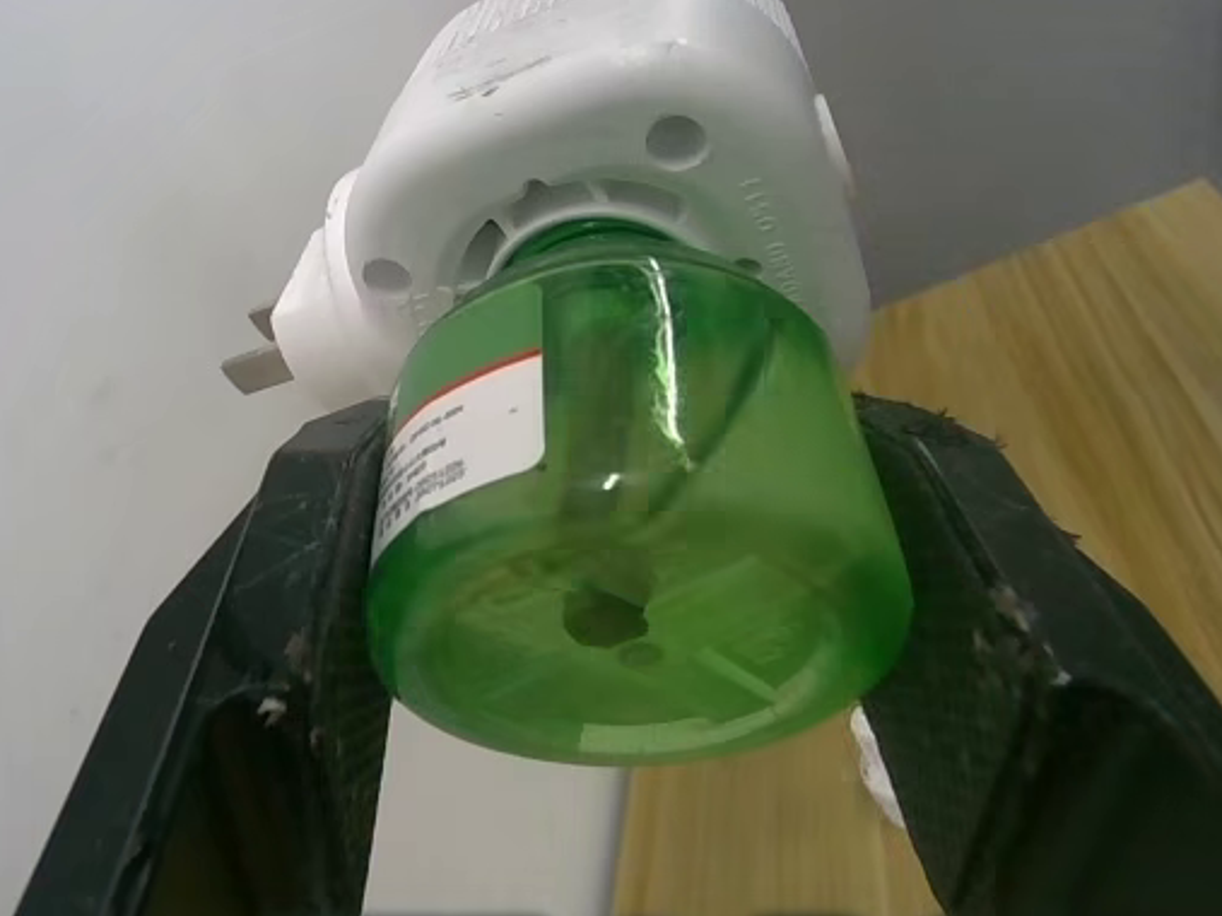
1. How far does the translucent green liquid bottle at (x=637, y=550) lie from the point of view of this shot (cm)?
about 6.4 cm
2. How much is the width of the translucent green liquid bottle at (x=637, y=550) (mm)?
about 38 mm
